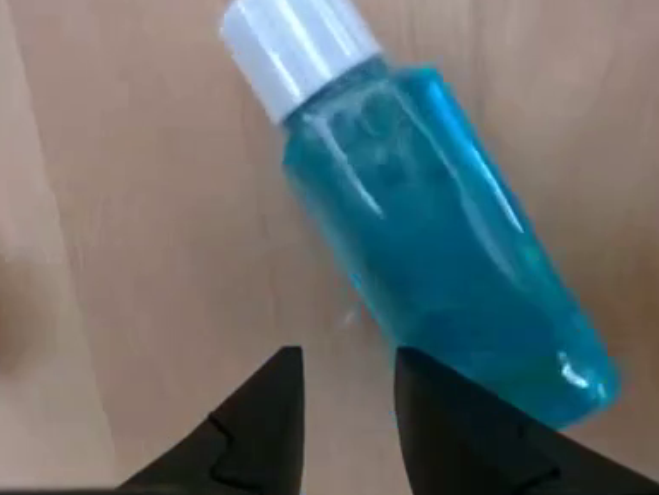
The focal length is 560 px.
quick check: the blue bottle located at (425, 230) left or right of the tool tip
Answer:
right
